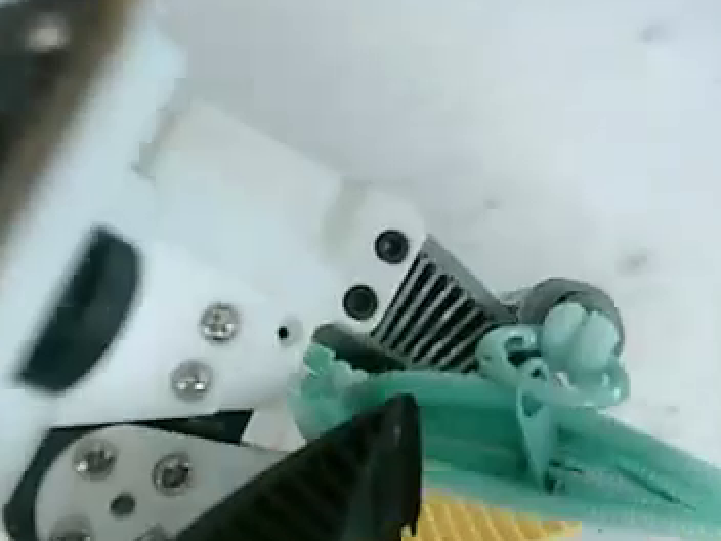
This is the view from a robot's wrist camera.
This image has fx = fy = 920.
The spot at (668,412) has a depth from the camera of 14.6 inches.
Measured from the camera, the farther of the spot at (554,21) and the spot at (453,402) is the spot at (554,21).
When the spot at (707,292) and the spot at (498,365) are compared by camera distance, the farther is the spot at (707,292).
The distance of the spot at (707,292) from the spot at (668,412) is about 2.5 inches.
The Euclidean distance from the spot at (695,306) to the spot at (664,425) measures 2.3 inches.
